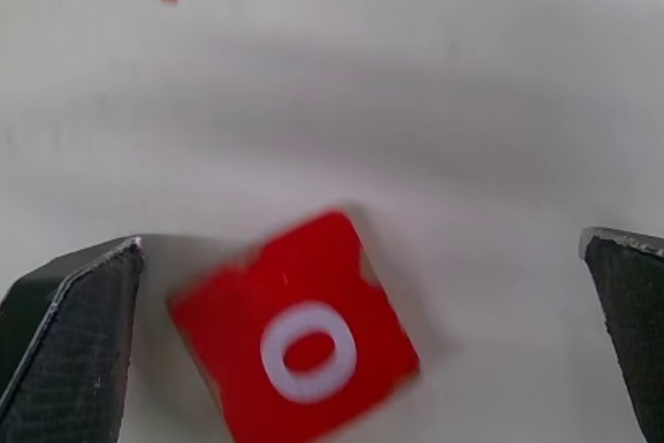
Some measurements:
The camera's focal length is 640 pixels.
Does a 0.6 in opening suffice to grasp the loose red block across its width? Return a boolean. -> False
